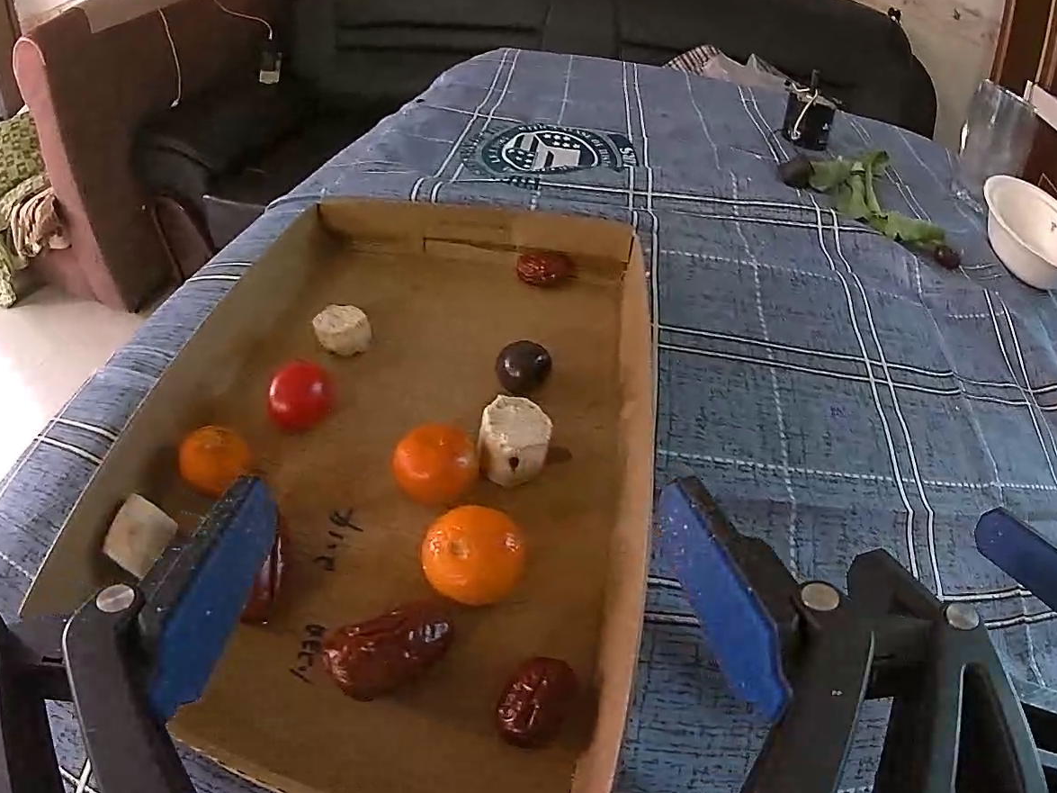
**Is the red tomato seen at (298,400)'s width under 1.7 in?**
yes

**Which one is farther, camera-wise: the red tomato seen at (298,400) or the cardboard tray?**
the red tomato

